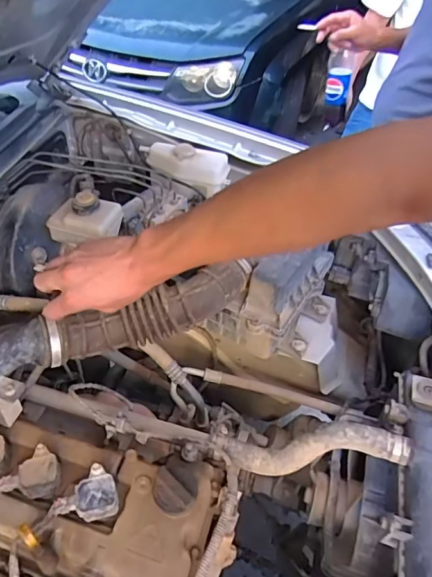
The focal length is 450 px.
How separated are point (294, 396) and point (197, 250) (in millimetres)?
549

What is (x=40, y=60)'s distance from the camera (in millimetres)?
820

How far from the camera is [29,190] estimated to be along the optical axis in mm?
829

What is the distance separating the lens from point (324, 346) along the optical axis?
87.2 centimetres

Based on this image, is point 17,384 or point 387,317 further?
point 387,317

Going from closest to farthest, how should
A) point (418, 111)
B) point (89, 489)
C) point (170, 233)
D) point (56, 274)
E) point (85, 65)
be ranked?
1. point (170, 233)
2. point (56, 274)
3. point (89, 489)
4. point (418, 111)
5. point (85, 65)

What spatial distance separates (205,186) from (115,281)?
0.489m

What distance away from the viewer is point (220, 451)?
0.665 m

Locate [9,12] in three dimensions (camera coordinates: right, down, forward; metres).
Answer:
(-0.293, -0.390, 0.588)

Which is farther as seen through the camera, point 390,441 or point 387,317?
point 387,317

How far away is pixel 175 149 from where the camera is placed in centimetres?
90.6

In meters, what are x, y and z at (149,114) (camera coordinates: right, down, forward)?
(-0.152, -0.390, 0.973)

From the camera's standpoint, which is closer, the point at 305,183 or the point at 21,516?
the point at 305,183

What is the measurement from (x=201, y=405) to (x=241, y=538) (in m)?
0.725

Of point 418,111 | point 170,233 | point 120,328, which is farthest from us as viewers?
point 418,111

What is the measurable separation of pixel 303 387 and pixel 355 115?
5.495 ft

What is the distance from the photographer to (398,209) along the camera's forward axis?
333 millimetres

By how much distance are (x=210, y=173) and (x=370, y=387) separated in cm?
53.8

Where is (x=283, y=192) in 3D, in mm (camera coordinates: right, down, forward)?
(52, -78, 363)

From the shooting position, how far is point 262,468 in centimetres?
66.2

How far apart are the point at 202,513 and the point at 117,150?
0.771 metres

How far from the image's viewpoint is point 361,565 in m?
0.626

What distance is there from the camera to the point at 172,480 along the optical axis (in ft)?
1.832
